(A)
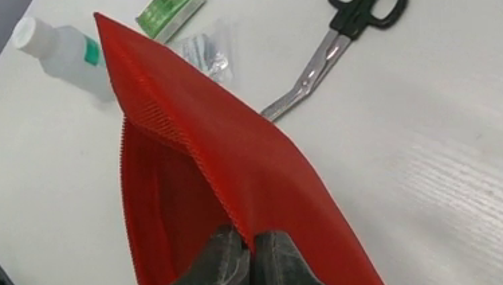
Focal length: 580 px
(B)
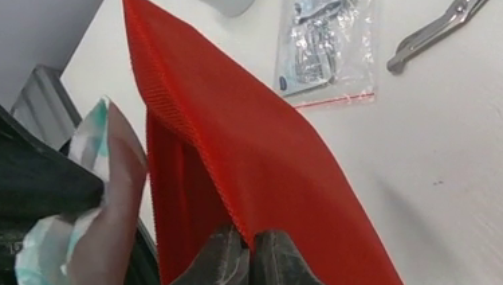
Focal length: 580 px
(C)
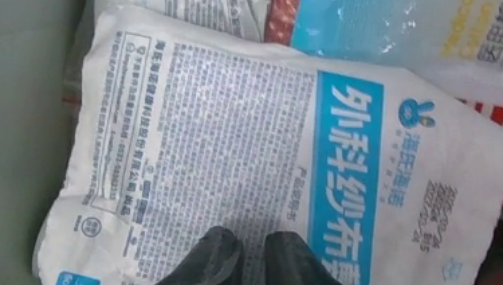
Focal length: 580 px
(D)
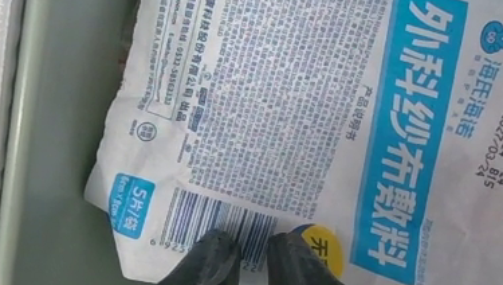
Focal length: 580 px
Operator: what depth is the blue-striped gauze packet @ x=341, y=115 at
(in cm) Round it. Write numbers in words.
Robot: Fourteen centimetres
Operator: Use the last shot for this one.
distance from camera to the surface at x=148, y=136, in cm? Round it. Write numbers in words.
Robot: Fifteen centimetres
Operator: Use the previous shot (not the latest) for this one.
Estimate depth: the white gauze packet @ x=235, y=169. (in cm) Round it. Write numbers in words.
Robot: Fourteen centimetres
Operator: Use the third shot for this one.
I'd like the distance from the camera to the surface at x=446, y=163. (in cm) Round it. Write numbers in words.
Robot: Fourteen centimetres
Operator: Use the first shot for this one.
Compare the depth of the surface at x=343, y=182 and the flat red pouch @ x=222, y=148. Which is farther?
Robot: The surface at x=343, y=182
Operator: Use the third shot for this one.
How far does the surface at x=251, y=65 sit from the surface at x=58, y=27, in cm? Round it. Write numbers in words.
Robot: Six centimetres
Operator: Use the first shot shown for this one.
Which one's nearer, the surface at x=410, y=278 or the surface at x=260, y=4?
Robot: The surface at x=410, y=278
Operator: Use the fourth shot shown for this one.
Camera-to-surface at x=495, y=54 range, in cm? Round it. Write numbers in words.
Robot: Thirteen centimetres
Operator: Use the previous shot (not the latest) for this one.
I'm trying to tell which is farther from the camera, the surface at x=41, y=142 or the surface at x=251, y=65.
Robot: The surface at x=41, y=142
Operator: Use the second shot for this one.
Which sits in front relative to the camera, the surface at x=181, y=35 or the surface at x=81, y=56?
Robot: The surface at x=181, y=35
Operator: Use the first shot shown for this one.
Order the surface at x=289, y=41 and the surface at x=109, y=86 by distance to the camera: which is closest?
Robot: The surface at x=289, y=41
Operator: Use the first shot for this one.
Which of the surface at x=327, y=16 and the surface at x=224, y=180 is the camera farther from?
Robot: The surface at x=327, y=16
